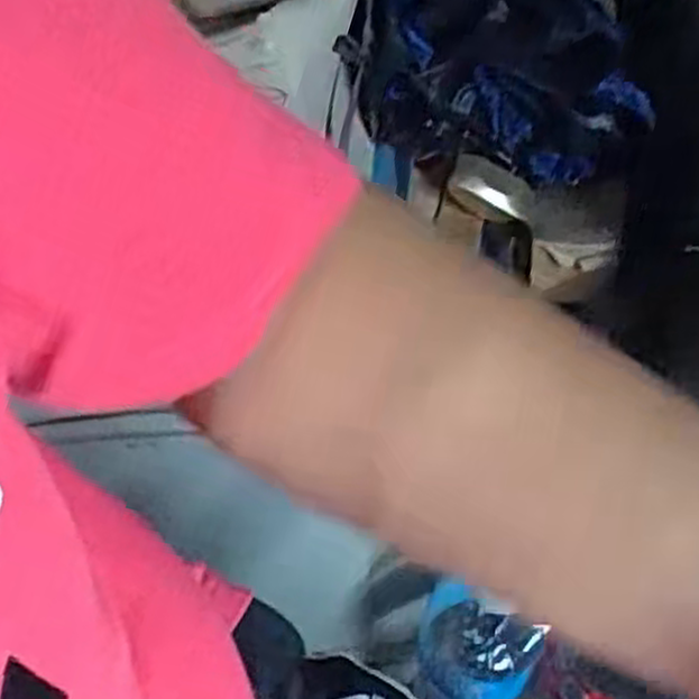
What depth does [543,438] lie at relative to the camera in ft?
0.761

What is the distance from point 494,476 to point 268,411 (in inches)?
2.59

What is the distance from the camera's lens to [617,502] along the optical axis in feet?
0.722

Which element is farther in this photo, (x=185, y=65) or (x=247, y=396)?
(x=247, y=396)

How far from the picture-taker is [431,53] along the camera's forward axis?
49.3 cm

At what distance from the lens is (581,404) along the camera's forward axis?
233 millimetres

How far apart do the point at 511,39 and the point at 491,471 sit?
1.118 feet

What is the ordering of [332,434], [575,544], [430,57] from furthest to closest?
[430,57] > [332,434] > [575,544]

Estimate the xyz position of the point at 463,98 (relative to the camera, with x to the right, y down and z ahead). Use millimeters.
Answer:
(66, -146, 521)

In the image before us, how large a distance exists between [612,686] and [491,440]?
14.07 inches

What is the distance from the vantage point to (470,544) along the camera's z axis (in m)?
0.240

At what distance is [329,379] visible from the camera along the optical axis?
23.4 centimetres

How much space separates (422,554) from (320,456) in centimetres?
4.0

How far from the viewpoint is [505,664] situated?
1.813 ft

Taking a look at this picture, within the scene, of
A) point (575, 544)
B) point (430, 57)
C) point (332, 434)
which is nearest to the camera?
point (575, 544)

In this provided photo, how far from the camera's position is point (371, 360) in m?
0.228

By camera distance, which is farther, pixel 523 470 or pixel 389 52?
pixel 389 52

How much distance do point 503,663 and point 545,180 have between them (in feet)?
0.980

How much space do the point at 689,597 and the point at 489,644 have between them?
14.30 inches

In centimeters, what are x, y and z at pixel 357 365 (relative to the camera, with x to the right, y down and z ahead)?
(0.2, 0.4, 22.9)

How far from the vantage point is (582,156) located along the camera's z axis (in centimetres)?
53.9

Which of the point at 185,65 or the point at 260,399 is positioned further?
the point at 260,399

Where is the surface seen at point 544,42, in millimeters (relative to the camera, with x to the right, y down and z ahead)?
(107, -169, 493)
